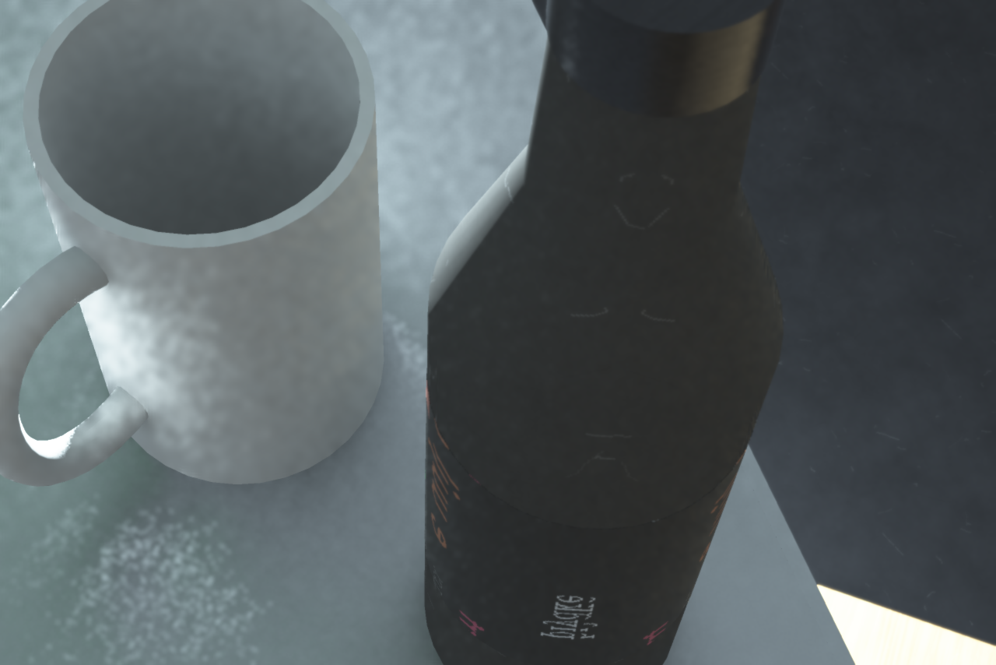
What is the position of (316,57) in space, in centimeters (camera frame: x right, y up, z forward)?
(-3.9, 5.8, 38.1)

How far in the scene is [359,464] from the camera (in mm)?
437

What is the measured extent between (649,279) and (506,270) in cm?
2.4

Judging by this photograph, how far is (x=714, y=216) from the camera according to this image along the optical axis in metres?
0.255

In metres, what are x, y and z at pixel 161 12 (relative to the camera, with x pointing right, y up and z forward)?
(-0.071, 0.067, 0.377)

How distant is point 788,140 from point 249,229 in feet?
5.309

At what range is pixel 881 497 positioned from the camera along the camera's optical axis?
5.611ft

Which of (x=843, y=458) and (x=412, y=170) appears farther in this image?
(x=843, y=458)

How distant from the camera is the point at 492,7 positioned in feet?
1.663

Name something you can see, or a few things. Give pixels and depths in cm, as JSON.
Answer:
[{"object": "mug", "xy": [204, 311], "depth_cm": 35.9}]

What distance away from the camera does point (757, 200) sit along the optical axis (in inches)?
73.59

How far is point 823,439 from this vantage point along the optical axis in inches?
68.42

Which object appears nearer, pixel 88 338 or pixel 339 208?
pixel 339 208

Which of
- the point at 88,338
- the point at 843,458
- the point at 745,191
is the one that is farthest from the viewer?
the point at 745,191

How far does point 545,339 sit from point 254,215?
19.3 centimetres

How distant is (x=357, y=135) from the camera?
35.2 centimetres

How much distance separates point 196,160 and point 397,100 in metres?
0.081

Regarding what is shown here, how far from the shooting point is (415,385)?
0.448 metres
